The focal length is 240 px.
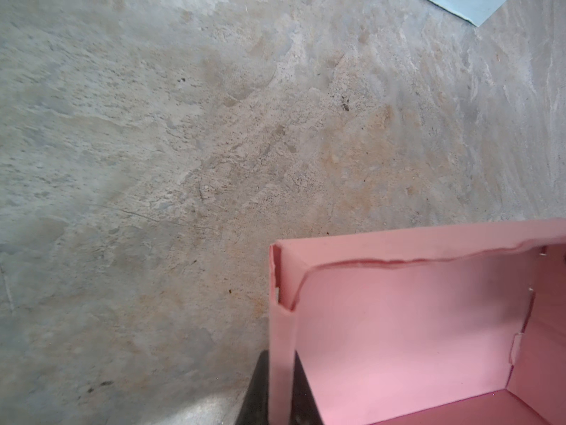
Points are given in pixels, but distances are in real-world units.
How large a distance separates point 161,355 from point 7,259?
0.073m

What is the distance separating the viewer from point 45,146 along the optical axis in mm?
105

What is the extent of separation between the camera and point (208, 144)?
136 millimetres

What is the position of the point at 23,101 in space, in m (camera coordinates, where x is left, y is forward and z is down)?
(0.114, 0.104, -0.045)

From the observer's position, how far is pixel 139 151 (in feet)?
0.395

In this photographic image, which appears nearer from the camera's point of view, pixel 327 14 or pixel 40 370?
pixel 40 370

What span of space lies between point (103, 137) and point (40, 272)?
0.204 ft

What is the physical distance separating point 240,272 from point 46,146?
4.09 inches

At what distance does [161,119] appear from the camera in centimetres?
12.7

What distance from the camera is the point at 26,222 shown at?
98 millimetres

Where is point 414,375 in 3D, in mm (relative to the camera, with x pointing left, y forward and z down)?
(-72, 127, 84)

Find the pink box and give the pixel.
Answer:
[409,331]

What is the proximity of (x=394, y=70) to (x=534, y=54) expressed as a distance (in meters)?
0.301

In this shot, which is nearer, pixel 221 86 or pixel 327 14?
pixel 221 86

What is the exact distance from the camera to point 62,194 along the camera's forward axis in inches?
4.11

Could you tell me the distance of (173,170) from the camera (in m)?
0.126

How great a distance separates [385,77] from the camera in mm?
210

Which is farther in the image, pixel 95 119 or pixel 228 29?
pixel 228 29
